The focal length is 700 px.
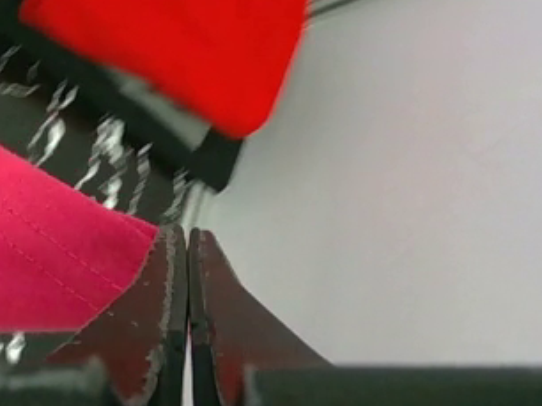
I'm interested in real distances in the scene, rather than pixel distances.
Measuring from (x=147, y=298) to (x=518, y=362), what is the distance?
1.340ft

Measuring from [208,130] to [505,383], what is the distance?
59.9cm

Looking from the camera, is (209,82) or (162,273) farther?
(209,82)

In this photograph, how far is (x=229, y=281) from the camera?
4.42 inches

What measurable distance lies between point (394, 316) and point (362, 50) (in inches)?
10.73

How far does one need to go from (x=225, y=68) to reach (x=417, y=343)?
26.3 centimetres

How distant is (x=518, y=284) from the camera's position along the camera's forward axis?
47.9 cm

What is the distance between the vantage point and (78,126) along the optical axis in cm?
57.2

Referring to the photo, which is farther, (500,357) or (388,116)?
(388,116)

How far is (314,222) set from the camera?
0.617 m

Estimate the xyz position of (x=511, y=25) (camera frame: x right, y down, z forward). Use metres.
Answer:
(0.192, -0.143, 0.571)

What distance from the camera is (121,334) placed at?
8.8 centimetres

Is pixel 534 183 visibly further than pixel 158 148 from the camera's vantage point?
No

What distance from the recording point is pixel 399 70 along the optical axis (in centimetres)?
63.2

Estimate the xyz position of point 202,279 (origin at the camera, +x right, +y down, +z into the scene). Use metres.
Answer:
(-0.011, 0.012, 0.112)

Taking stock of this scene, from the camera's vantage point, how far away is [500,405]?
1.38 inches

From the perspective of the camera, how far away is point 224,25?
58.2cm

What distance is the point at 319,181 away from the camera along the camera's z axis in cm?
63.4

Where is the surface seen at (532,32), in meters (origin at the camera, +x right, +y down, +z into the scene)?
(0.203, -0.134, 0.556)

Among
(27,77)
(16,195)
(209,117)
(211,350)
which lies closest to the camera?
(211,350)

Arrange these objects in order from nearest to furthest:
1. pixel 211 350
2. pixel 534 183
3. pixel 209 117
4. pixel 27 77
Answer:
1. pixel 211 350
2. pixel 534 183
3. pixel 27 77
4. pixel 209 117

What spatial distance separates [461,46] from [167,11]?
0.249m
